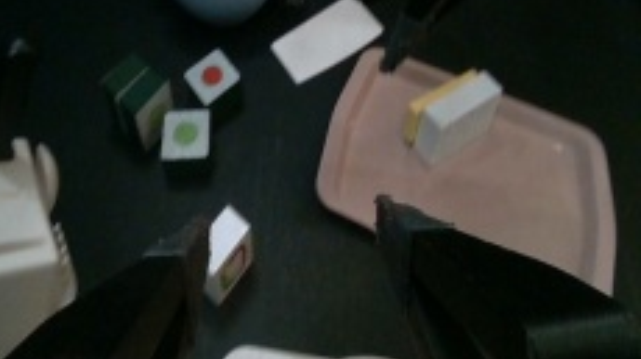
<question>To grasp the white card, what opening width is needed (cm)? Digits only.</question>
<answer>4.7</answer>
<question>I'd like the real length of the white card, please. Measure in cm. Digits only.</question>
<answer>10.1</answer>
